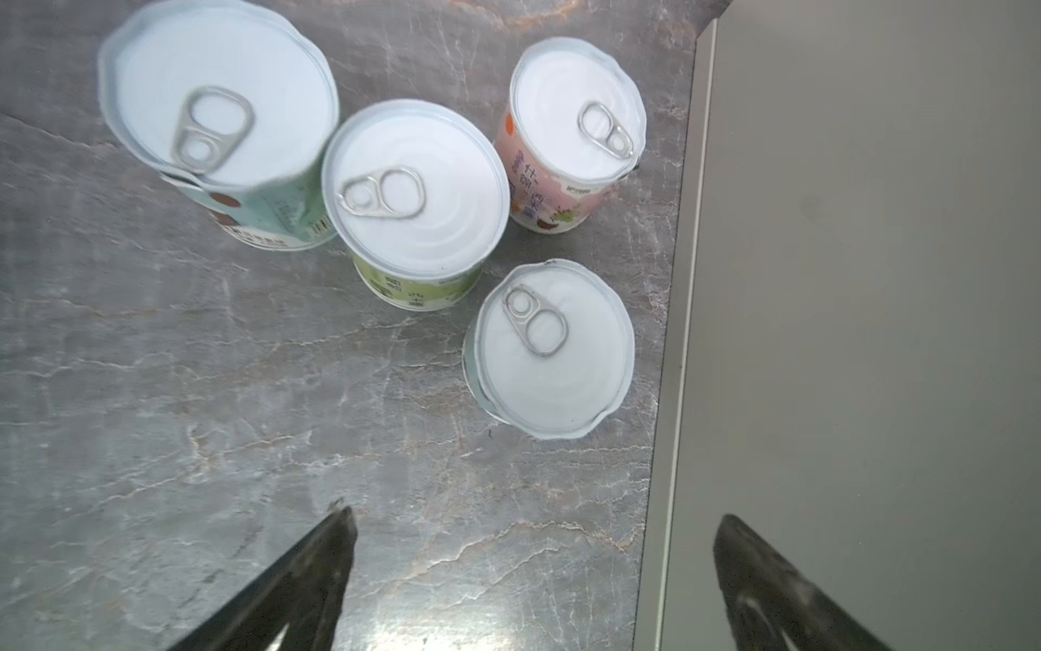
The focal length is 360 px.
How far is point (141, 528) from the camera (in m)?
0.16
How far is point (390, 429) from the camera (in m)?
0.19
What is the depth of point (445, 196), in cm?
15.6
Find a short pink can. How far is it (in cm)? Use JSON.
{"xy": [572, 129], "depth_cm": 18.2}
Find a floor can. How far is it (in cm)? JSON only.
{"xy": [547, 344], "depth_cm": 15.9}
